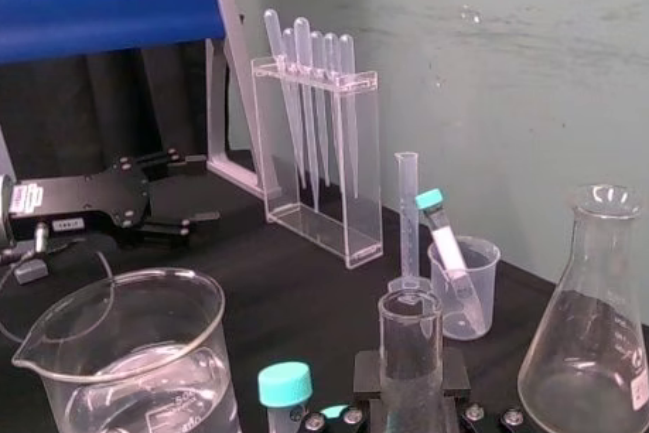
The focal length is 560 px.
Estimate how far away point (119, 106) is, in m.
1.08
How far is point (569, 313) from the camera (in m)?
0.34
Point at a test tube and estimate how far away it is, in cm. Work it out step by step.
Pixel: (413, 326)
Edge pixels: (380, 385), (442, 384)
Size in pixels = √((442 - 380)² + (385 - 384)²) = 62 px
Actual size ≈ 1.7 cm
Depth = focal length · actual size / size in pixels = 560 · 1.7 / 62 = 15.4 cm
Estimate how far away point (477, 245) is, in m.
0.46
